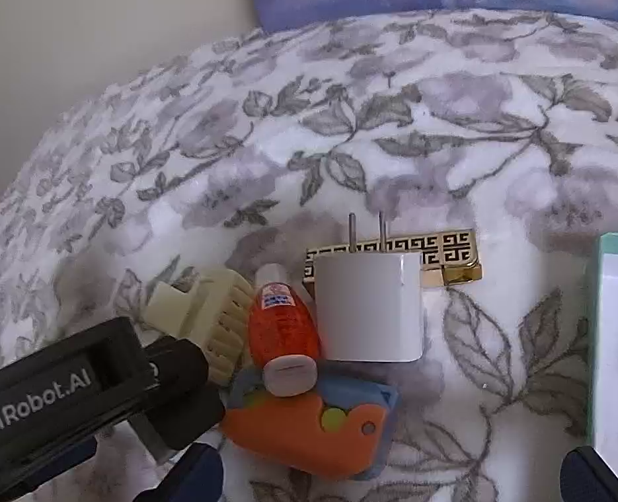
depth reading for the spot at <305, 341> = 15.3 centimeters
depth reading for the spot at <270, 178> = 26.4 centimeters
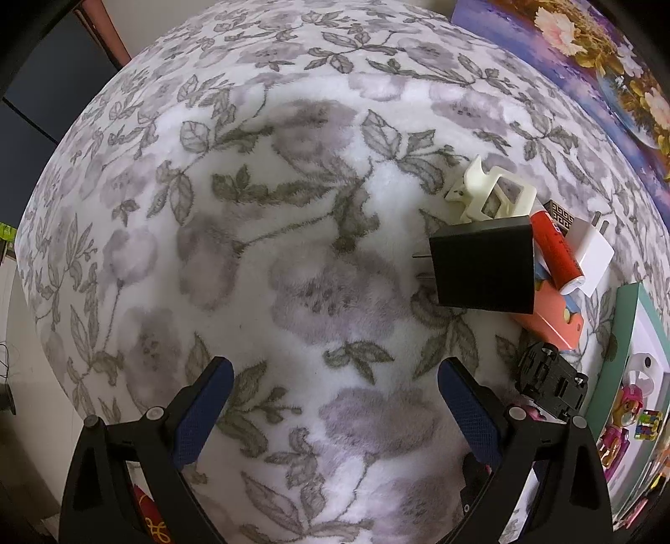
depth reading for the spot at <441, 132> = 15.5 centimeters
depth reading for the spot at <550, 322> = 11.3 centimeters
